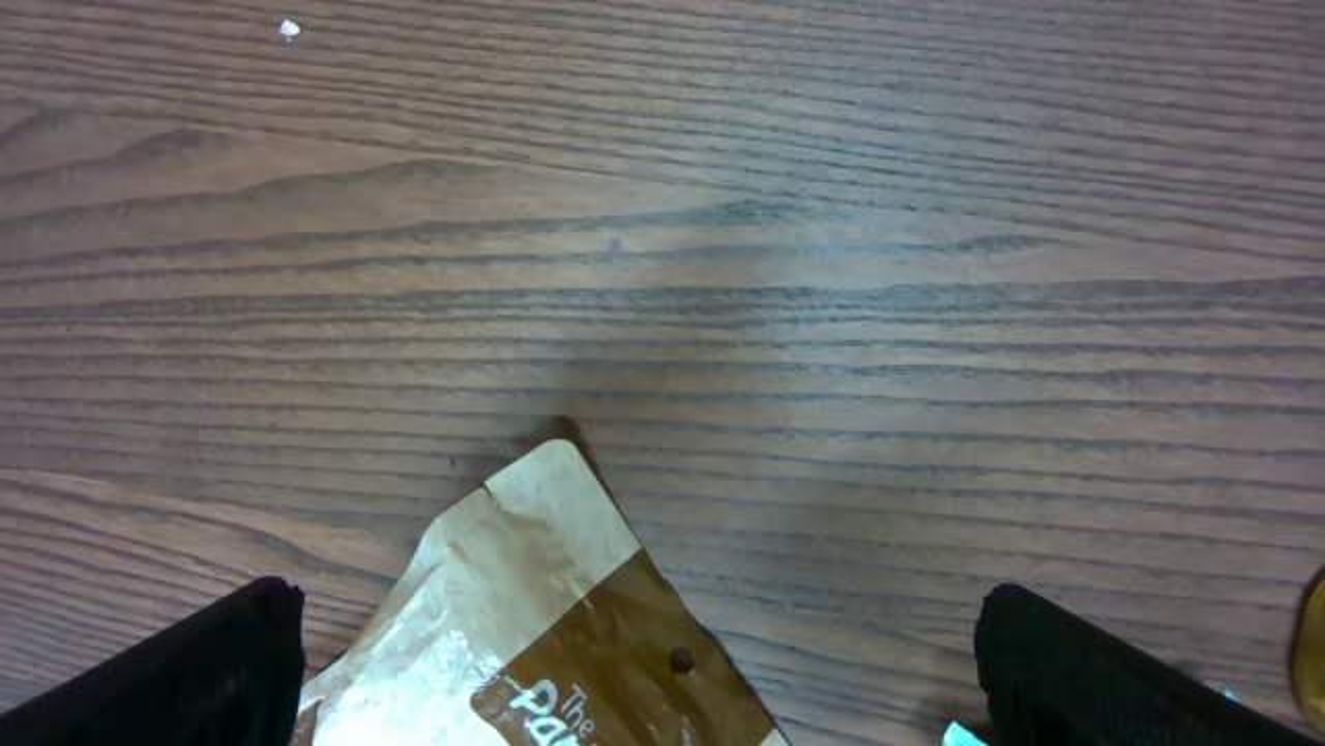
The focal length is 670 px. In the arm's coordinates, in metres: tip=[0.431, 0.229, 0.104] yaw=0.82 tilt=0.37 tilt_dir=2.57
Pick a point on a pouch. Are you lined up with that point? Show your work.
Pouch: at (560, 620)
Where the gripper would land: (683, 462)
Offset right in the image ≈ -0.034 m
Offset up in the image ≈ -0.041 m
Image right, in the arm's axes = (cos(yaw), sin(yaw)) = (cos(0.82), sin(0.82)) = (0.682, 0.731)
Image up, in the arm's axes = (-sin(yaw), cos(yaw)) = (-0.731, 0.682)
Move = offset right × image right + offset up × image up = -0.034 × (0.682, 0.731) + (-0.041) × (-0.731, 0.682) = (0.007, -0.053) m
New position = tip + move = (0.431, 0.229) + (0.007, -0.053) = (0.438, 0.176) m
Length of the move = √(0.007² + (-0.053)²) = 0.053 m
Lined up (within 0.02 m)? 0.053 ≥ 0.02, so no
